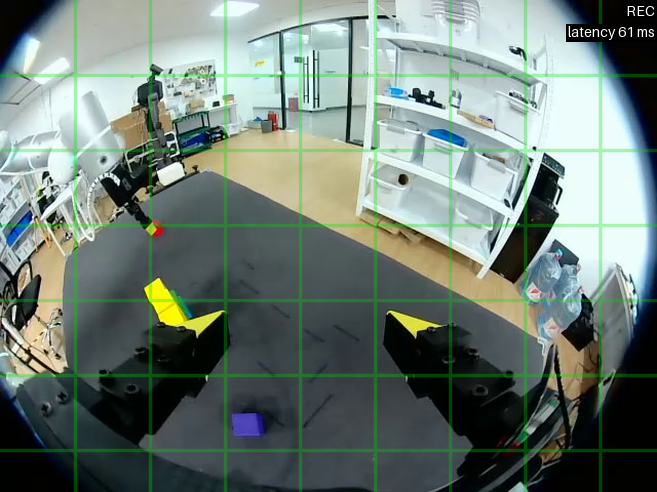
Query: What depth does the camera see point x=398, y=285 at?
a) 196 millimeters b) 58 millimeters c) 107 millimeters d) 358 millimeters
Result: d
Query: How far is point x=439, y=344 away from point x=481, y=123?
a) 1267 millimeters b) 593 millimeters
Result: a
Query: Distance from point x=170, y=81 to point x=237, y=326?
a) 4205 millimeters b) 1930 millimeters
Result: a
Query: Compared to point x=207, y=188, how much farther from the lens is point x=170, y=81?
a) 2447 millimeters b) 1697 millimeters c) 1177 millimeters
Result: b
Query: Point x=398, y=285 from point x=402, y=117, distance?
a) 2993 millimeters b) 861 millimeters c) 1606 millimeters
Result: c
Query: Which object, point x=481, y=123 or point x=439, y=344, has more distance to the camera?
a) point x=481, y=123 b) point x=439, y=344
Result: a
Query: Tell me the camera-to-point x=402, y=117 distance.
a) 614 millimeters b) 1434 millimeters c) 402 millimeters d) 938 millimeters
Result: b
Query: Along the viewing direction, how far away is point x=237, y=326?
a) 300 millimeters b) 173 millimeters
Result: a
